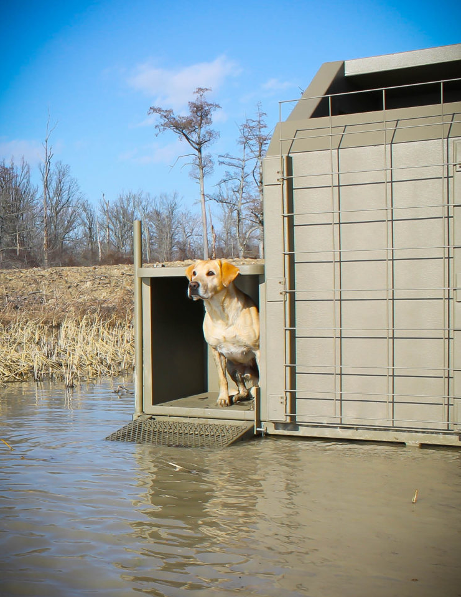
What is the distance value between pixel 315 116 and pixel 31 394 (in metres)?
5.17

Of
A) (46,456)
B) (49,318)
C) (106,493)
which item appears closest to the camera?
(106,493)

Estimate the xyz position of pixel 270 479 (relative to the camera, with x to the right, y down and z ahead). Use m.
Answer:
(0.28, 1.28, 4.30)

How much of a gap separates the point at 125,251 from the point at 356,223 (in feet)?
141

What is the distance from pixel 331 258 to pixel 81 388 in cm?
488

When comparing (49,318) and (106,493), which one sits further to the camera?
(49,318)

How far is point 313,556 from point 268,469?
62.7 inches

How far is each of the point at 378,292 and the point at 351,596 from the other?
2949 millimetres

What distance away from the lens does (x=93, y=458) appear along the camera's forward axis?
4.84m

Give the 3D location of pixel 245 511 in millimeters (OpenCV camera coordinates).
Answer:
(89, 1272, 3653)

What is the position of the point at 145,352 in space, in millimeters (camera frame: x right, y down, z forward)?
(-848, 536, 6142)

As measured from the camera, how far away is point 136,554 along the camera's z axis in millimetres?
3037

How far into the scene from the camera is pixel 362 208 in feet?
16.9

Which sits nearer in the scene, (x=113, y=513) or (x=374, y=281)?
(x=113, y=513)

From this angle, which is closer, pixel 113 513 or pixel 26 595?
pixel 26 595

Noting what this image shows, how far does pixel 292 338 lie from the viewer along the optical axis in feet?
17.7

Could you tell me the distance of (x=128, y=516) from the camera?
3.57m

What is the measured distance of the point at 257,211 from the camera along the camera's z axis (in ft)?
92.6

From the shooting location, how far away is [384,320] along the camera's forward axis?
16.6ft

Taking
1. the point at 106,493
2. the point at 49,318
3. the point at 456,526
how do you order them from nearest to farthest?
the point at 456,526
the point at 106,493
the point at 49,318

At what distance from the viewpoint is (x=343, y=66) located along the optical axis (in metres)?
6.02

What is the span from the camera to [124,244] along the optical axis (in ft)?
159

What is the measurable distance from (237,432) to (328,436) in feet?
2.63
